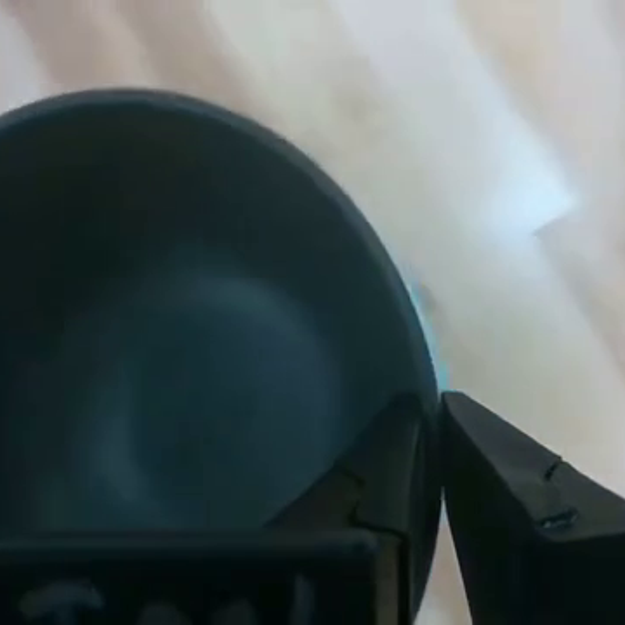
| the black bowl at column 111, row 363 depth along approach from fingertips | 47 mm |
| required lateral move for the black bowl at column 111, row 363 | left |
